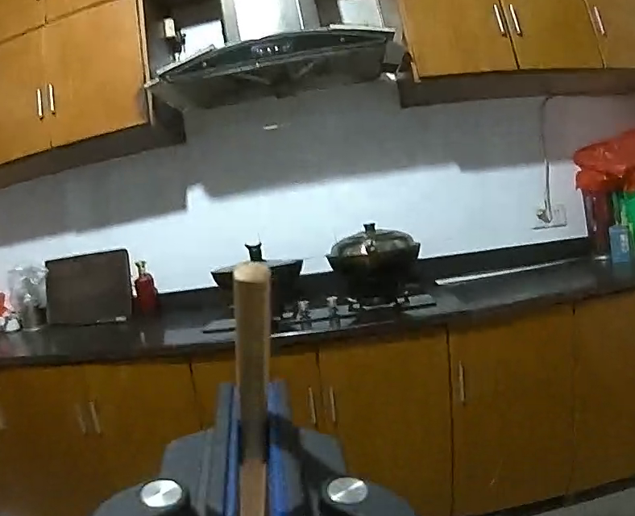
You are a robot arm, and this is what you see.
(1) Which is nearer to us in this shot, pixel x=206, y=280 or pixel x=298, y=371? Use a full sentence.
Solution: Pixel x=206, y=280 and pixel x=298, y=371 differ in depth, and the closer of them is pixel x=298, y=371.
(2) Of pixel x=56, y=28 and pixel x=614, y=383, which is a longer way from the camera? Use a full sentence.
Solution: As for pixel x=56, y=28 and pixel x=614, y=383, the farther away is pixel x=56, y=28.
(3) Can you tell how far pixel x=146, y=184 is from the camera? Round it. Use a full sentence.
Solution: The camera depth at pixel x=146, y=184 is 2.0 meters.
